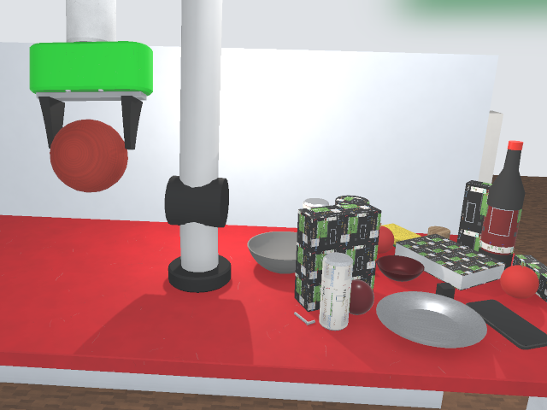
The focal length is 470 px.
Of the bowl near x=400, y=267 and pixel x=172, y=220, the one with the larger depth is the bowl near x=400, y=267.
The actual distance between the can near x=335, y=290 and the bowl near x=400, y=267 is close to 0.332 meters.
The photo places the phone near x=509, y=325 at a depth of 0.858 meters.
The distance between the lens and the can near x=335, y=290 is 0.811 meters.
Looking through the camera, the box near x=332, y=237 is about 0.870 meters away.
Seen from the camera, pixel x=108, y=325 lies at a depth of 0.839 meters.
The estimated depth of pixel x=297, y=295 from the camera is 0.936 meters.
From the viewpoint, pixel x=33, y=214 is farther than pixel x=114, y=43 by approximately 1.155 meters.
